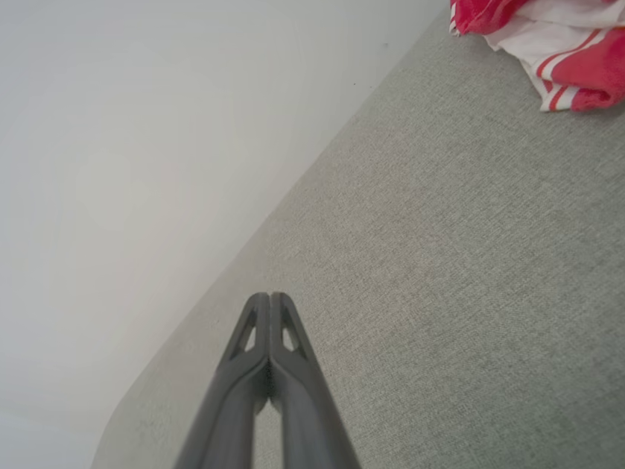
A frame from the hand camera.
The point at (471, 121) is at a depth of 24.1 cm.
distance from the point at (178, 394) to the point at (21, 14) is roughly 45.7 cm
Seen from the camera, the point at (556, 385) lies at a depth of 14.4 cm.
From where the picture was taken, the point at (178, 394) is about 38.3 cm away.
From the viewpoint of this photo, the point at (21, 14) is 36.5 cm away.
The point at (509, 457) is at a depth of 14.5 cm.
